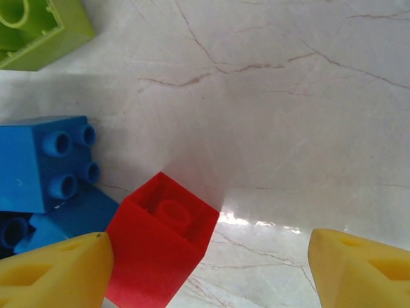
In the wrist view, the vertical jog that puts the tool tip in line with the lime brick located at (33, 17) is 69 millimeters up.
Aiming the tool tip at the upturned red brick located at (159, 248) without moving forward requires 17 millimeters to the left and 1 millimeter down.
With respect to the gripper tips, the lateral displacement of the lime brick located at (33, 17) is 61 millimeters to the left.
